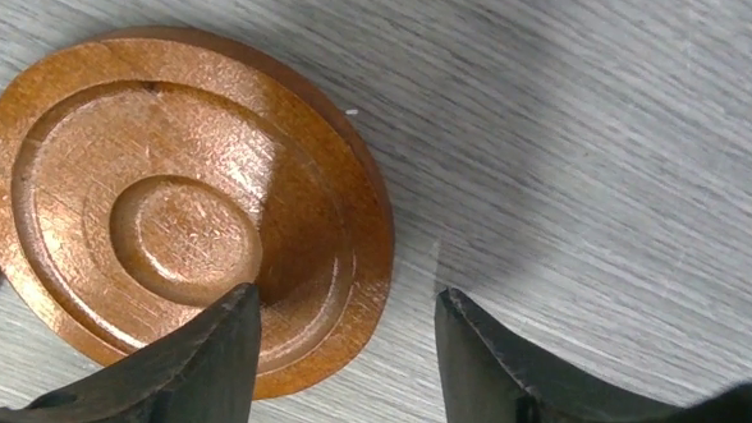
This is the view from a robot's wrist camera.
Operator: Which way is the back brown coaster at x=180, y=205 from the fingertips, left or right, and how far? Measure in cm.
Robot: Left by 4.3 centimeters
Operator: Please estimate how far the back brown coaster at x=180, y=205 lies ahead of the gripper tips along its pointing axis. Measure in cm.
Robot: 1.6 centimeters
